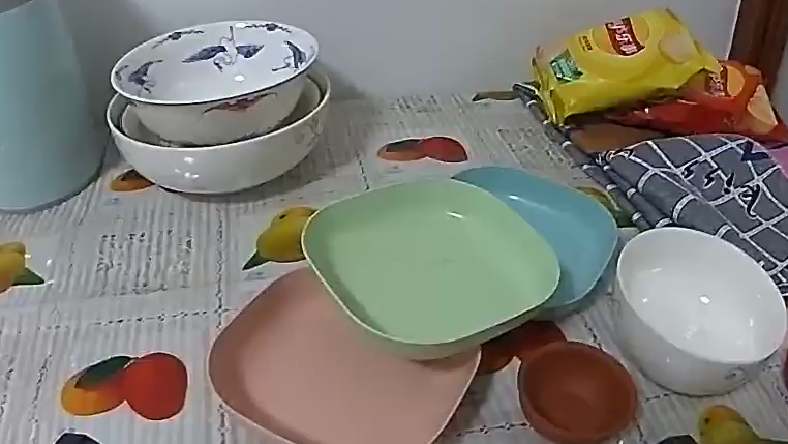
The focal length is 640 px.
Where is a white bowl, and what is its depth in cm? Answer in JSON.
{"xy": [701, 317], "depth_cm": 39.9}
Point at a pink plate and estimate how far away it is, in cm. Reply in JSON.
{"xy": [288, 363], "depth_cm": 37.8}
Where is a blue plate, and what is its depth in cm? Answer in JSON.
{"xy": [570, 218], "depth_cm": 48.2}
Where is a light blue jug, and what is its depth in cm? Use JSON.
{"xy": [29, 130], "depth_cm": 46.8}
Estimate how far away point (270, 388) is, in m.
0.365
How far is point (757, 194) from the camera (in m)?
0.495
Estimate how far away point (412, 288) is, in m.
0.398
